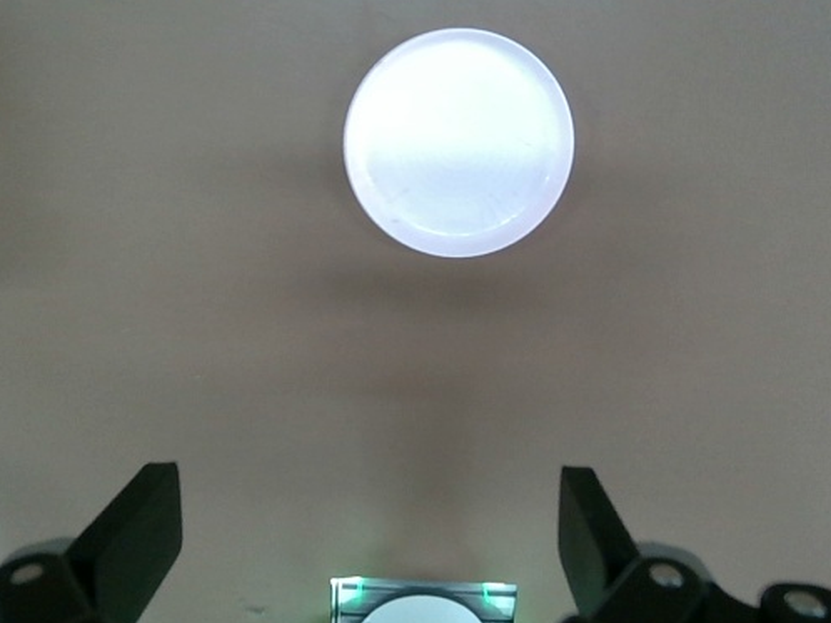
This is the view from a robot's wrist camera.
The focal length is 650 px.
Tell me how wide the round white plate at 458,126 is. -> 7.2 inches
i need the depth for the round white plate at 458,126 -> 20.6 inches
